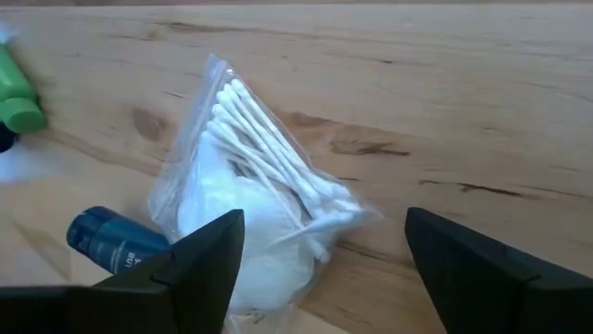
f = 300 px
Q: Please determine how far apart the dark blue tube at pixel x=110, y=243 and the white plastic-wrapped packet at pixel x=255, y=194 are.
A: Roughly 9.6 centimetres.
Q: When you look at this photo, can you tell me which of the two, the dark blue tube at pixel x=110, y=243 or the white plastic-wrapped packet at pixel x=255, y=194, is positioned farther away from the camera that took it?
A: The dark blue tube.
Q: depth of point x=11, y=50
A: Roughly 26.6 centimetres.
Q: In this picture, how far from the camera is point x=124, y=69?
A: Roughly 19.2 centimetres.
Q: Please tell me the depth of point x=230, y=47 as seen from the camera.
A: Roughly 14.9 centimetres.
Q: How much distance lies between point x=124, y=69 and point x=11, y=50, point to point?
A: Roughly 16.7 centimetres.
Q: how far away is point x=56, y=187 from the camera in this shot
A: Roughly 25.7 centimetres.
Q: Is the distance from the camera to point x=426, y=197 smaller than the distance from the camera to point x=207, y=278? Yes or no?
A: No.
